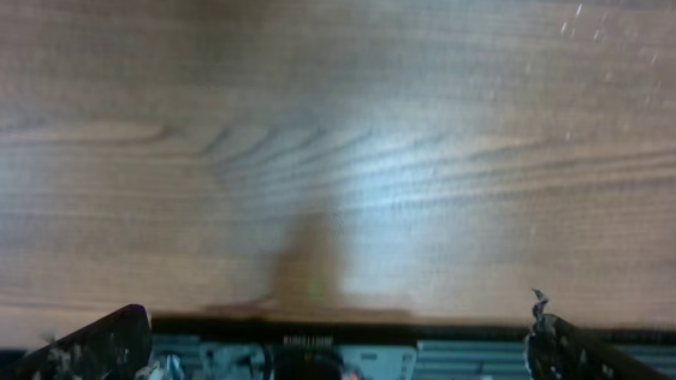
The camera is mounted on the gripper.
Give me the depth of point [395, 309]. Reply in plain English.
364 millimeters.
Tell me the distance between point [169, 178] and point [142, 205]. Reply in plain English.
Looks like 36 millimeters.
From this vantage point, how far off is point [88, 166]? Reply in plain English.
About 277 millimeters.
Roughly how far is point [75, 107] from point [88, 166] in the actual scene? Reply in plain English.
About 45 millimeters.
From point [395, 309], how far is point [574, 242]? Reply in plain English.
About 163 millimeters apart.
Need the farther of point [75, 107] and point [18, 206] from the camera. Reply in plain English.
Point [18, 206], I'd say.
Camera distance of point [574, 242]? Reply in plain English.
It's about 311 millimeters away.
